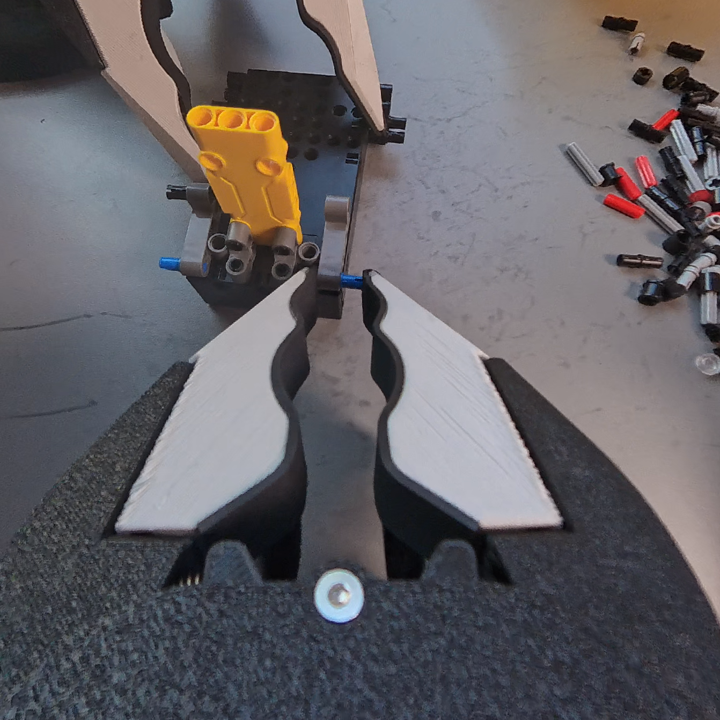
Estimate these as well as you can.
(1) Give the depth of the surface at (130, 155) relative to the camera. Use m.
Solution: 0.194 m
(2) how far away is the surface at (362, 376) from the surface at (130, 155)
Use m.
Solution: 0.154 m
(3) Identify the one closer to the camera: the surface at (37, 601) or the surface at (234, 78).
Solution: the surface at (37, 601)
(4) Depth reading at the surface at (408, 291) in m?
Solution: 0.178 m
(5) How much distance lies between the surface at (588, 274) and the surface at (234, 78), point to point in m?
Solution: 0.177 m
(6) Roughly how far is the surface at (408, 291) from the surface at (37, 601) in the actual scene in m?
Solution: 0.148 m
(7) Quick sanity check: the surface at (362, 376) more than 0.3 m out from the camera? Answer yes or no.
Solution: no
